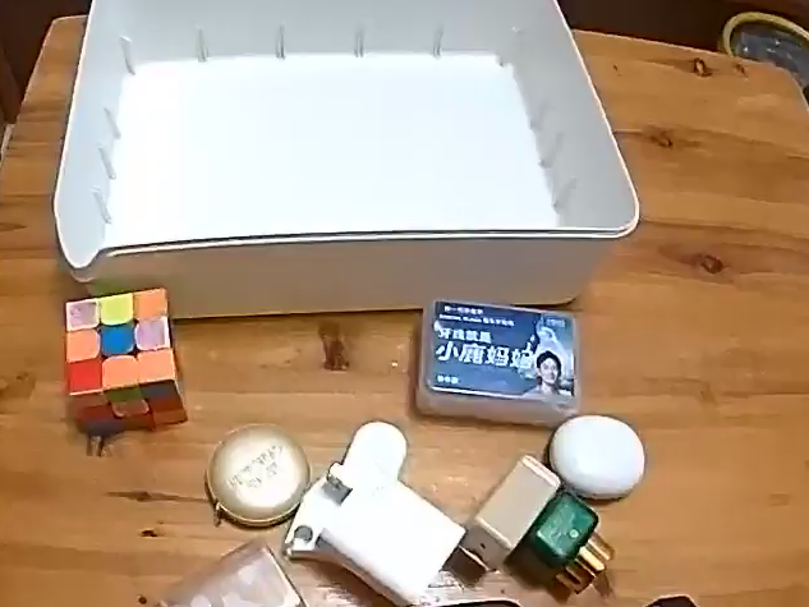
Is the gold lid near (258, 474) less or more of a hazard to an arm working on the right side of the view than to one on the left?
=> less
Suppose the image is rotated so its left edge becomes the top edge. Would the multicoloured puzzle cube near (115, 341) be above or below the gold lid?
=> above
